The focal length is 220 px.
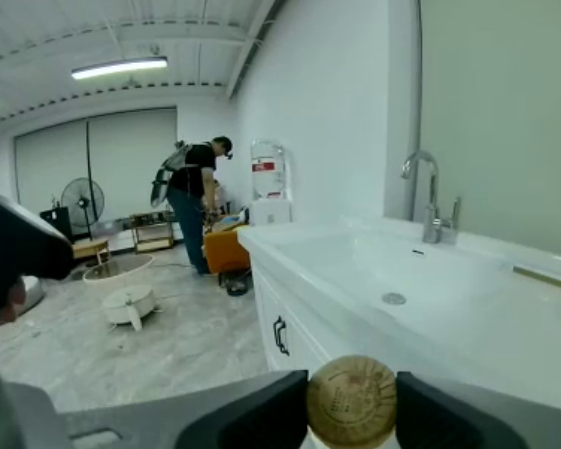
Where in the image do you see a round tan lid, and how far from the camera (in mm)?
[352, 403], 73 mm

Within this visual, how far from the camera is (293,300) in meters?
0.479

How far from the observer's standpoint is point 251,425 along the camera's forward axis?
0.190ft

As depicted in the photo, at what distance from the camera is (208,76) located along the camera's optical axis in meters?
3.747

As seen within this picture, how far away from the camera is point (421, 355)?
0.476ft

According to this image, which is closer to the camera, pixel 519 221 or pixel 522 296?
pixel 522 296

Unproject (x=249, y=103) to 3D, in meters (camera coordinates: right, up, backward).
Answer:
(-0.459, 1.591, -3.006)

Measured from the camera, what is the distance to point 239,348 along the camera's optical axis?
132.8 cm

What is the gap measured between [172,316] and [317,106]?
73.18 inches

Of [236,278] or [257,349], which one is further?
[236,278]

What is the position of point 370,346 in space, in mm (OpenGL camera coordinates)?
(92, -132, -207)

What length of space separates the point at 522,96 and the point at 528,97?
2.0 centimetres

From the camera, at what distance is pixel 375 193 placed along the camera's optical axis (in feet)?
2.786

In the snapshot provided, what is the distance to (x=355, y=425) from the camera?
0.225 feet

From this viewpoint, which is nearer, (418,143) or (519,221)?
(519,221)

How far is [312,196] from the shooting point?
141.3 cm

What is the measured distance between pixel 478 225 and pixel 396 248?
0.306 m

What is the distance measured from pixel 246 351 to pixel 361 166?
122.0cm
